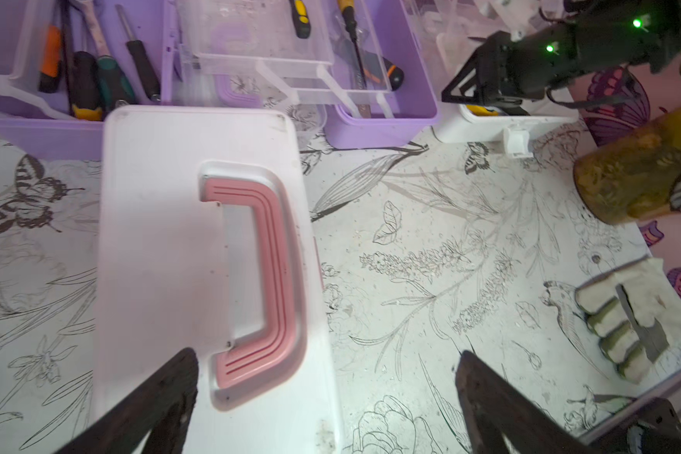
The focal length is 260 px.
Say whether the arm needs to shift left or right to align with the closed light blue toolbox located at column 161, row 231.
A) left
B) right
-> A
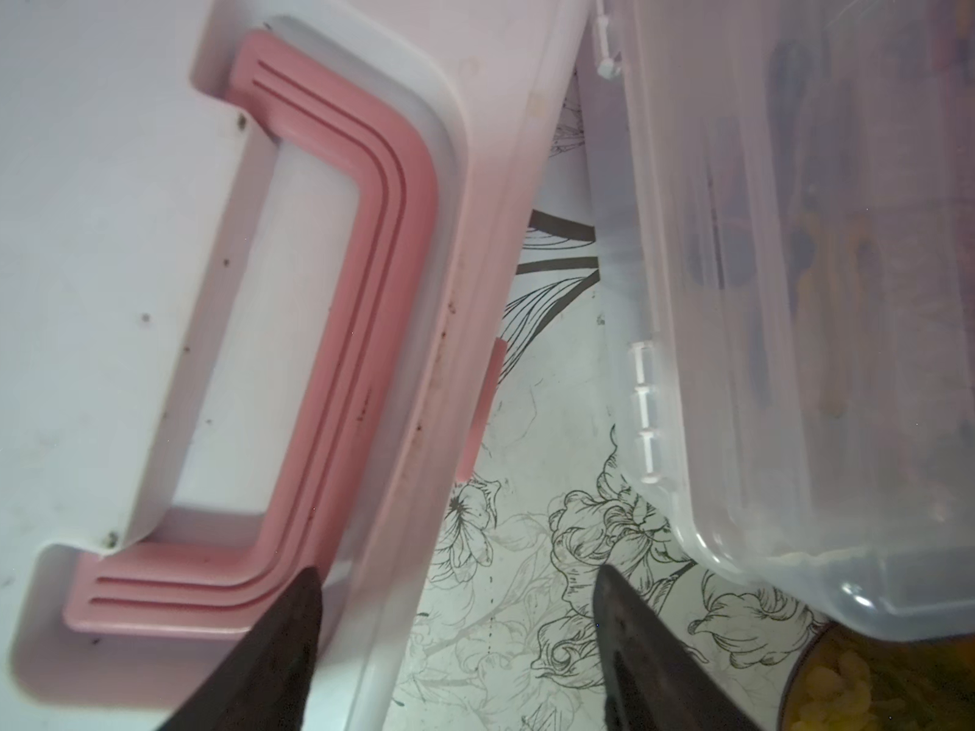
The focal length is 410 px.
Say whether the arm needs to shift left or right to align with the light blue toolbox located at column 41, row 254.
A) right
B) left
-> B
